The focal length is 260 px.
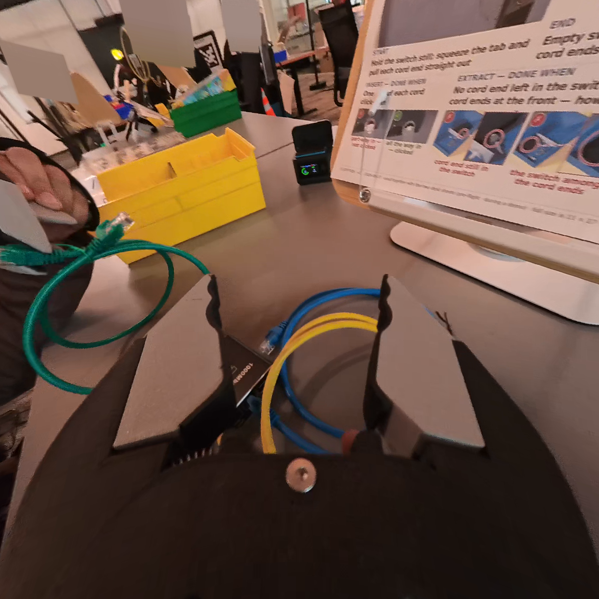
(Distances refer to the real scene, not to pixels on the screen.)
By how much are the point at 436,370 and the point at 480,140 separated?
19.9cm

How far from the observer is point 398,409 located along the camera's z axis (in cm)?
6.6

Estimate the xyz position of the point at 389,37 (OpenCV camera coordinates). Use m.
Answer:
(0.078, -0.229, 0.223)

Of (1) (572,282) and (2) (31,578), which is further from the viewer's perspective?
(1) (572,282)

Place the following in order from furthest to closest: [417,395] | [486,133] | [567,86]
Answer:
[486,133]
[567,86]
[417,395]

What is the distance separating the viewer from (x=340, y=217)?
0.404 metres

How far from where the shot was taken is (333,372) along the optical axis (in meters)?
0.231

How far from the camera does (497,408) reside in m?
0.067

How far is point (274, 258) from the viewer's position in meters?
0.369

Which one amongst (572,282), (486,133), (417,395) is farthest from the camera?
(572,282)

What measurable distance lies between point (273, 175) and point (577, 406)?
59.5cm

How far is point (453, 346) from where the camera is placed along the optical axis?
86 mm

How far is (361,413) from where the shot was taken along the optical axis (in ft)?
0.666

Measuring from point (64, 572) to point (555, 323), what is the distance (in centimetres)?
31.1

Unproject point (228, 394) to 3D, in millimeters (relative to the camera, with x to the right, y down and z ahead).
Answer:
(-20, 27, 75)

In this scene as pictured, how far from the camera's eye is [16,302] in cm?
31.0

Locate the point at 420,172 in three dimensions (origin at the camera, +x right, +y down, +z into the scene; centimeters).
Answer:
(10.3, -10.8, 21.9)

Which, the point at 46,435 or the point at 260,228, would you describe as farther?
the point at 260,228

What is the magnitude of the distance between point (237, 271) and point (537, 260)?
0.314 m

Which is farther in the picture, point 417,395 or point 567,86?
point 567,86

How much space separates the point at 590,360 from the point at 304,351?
0.222 meters

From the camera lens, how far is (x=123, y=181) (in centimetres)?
51.7

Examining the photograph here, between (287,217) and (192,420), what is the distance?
1.358 ft
